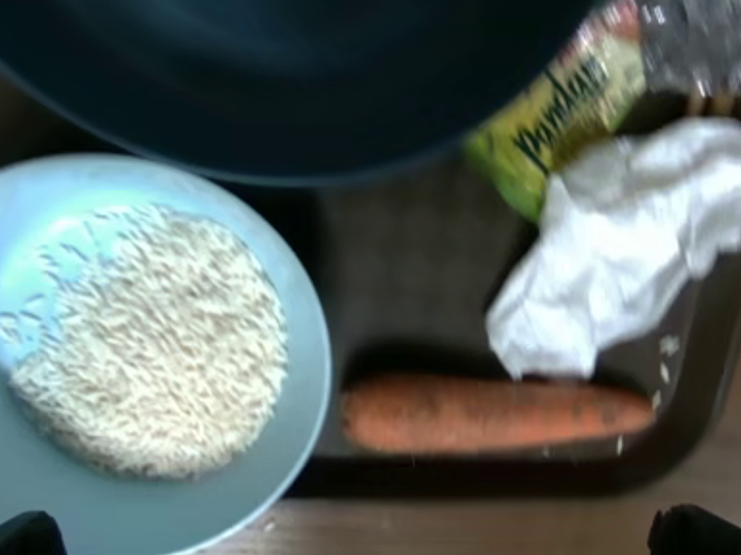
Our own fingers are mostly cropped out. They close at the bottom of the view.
* **fingertip offset to the white napkin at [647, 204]:** 102 mm to the right, 13 mm up, 145 mm forward
* **the black tray at [407, 242] sideways correction:** 18 mm to the right
* **the orange carrot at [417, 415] along-axis offset from the jaw tips:** 109 mm
* **L/R of the orange carrot w.r.t. gripper:** right
* **the black tray at [407, 242] range from camera:** 229 mm
